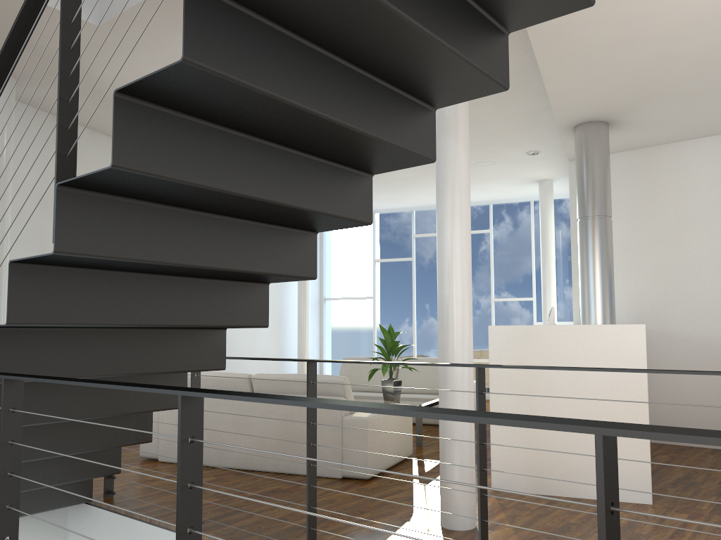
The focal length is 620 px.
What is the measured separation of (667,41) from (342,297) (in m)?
5.85

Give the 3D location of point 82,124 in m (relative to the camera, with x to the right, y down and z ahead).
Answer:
(-2.12, -1.23, 4.76)

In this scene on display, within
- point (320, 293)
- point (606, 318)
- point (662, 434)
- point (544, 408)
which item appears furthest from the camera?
point (320, 293)

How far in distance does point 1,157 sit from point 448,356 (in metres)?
3.00

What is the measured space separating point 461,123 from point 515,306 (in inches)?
205

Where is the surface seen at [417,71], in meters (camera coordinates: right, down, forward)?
(0.15, -0.57, 1.65)

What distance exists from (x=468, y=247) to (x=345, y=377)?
4.18ft

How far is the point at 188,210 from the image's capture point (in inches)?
70.0

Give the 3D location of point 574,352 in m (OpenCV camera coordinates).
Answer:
(1.06, 0.33, 3.09)

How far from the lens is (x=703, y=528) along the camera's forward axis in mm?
2560

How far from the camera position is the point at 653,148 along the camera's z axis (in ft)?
15.4

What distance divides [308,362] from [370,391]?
13.2ft

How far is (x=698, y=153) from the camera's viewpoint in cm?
449

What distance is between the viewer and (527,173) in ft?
20.5

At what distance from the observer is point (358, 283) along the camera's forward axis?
27.5 ft

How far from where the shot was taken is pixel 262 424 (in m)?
3.66

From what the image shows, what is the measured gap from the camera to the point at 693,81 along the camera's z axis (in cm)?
347

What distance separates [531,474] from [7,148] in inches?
141

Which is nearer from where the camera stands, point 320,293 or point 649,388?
point 649,388

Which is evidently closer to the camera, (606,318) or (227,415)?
(227,415)

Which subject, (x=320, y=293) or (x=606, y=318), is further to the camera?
(x=320, y=293)

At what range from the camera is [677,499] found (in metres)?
3.00

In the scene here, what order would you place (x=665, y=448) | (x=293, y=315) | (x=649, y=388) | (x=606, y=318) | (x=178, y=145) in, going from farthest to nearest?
(x=293, y=315) > (x=649, y=388) > (x=665, y=448) > (x=606, y=318) > (x=178, y=145)
